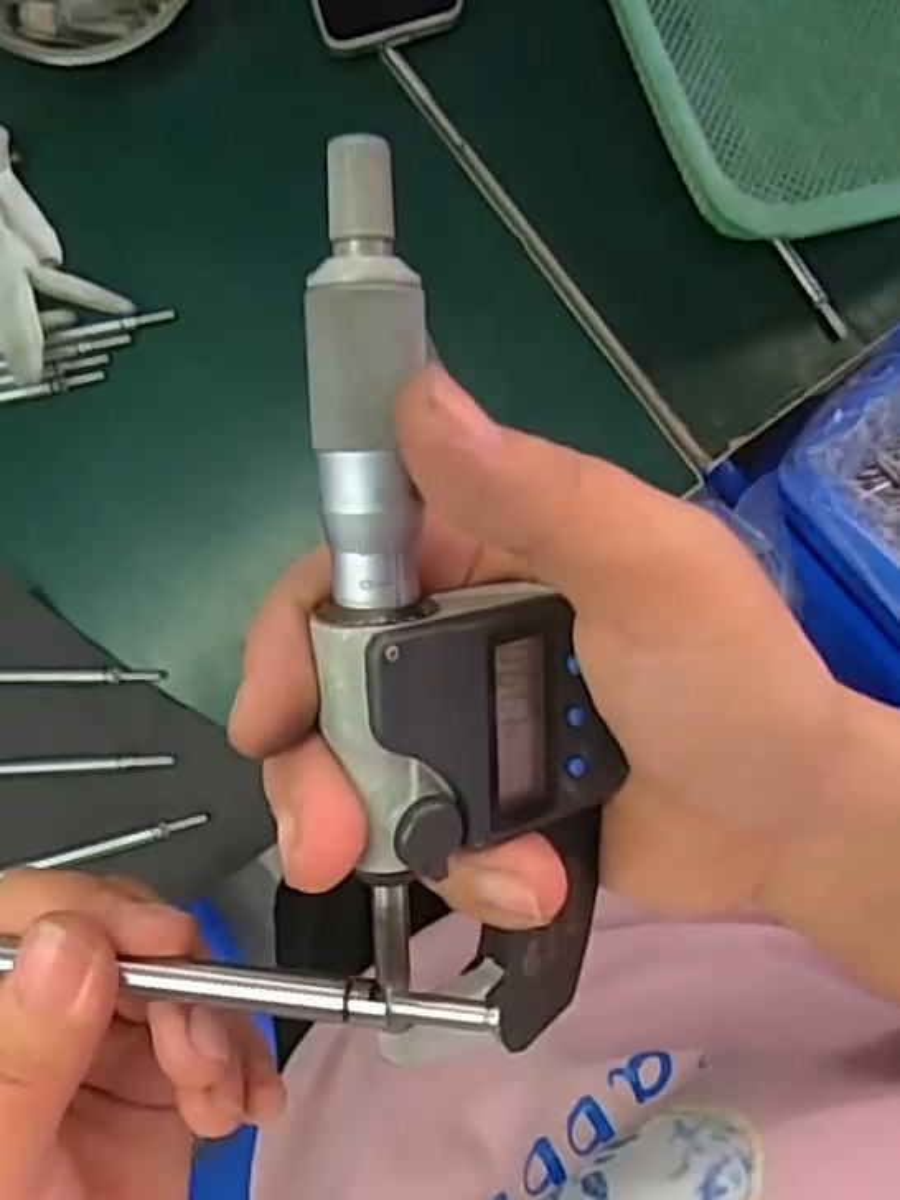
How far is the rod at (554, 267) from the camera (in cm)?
48.3
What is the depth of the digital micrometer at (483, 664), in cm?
15.9
